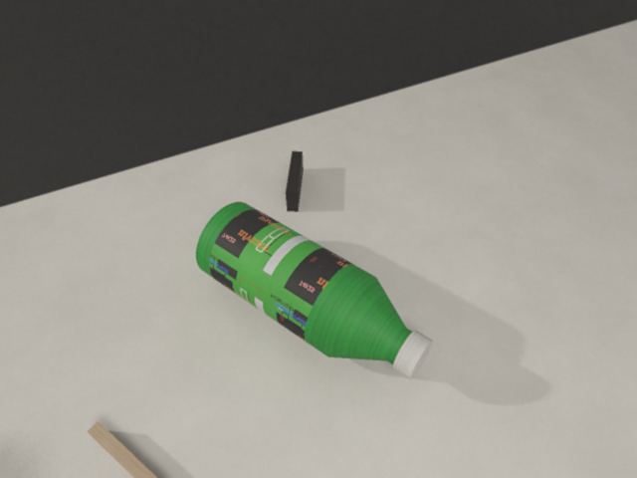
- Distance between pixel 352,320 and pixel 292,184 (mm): 180 mm
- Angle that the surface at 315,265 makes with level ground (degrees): 1 deg
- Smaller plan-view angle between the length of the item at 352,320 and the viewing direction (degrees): 52 deg
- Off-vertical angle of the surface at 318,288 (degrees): 68 deg
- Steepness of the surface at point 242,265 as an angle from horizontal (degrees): 48 deg
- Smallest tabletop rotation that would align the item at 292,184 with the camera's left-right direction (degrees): 87 deg
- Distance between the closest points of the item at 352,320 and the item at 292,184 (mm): 46 mm
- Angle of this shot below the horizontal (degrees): 48 deg
